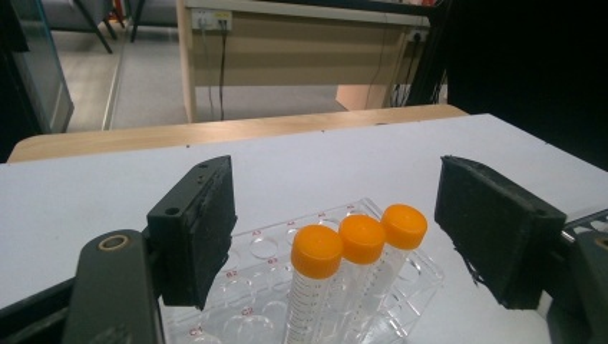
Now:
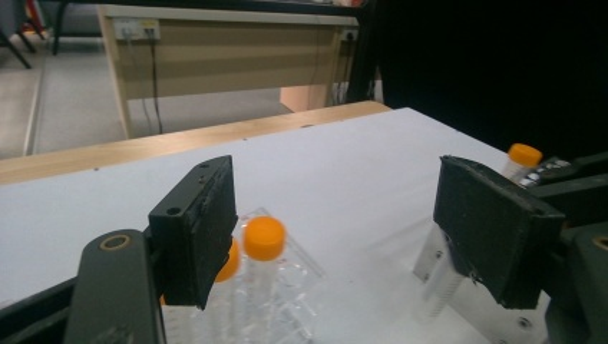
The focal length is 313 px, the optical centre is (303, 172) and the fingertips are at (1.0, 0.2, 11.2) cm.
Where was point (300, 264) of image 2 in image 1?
[415, 261]
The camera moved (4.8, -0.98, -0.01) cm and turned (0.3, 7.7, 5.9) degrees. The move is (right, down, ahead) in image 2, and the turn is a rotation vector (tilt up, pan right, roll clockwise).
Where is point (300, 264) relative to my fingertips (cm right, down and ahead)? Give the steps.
Same point in image 1: (415, 261)
Lens distortion: small
Corrected for the turn = (415, 261) rotated by (-0.3, -7.7, -5.9) degrees = (378, 250)
Parallax in x = 378 − 300 = 78 px
Pixels from centre = 378 − 303 = 75 px
Depth = (focal length × move right − pixels from centre × move ahead) / parallax = (313 × 4.8 − 75 × (-0.01)) / 78 = (1502.4 − (-0.75)) / 78 = 1503.15 / 78 = 19.3 cm
Right of the camera = (x − centre x) × depth / focal length = (300 − 303) × 19.3 / 313 = -0.2 cm
Down from the camera = (y − centre y) × depth / focal length = (264 − 172) × 19.3 / 313 = 5.7 cm
Offset = (right, down, depth) − fingertips = (-0.2, 5.7, 19.3) − (1.0, 0.2, 11.2) = (-1.2, 5.5, 8.1) cm
Between the fingers? no
